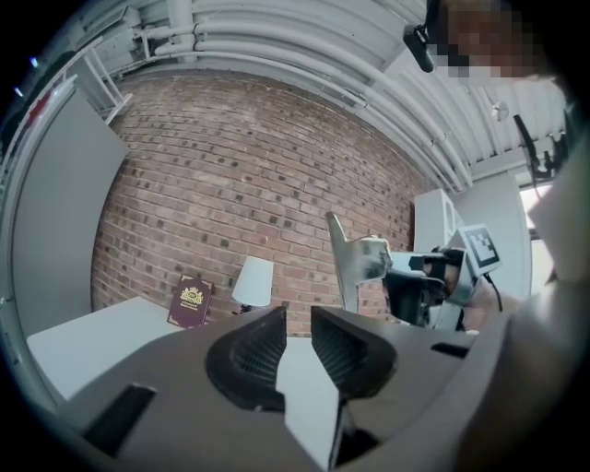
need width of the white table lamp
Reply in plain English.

The real width of the white table lamp is roughly 13.3 cm.

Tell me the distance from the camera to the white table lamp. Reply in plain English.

Along the camera's viewing axis, the white table lamp is 48.8 cm out.

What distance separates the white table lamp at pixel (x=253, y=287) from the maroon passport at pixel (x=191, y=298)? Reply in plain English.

The white table lamp at pixel (x=253, y=287) and the maroon passport at pixel (x=191, y=298) sit about 30.1 cm from each other.

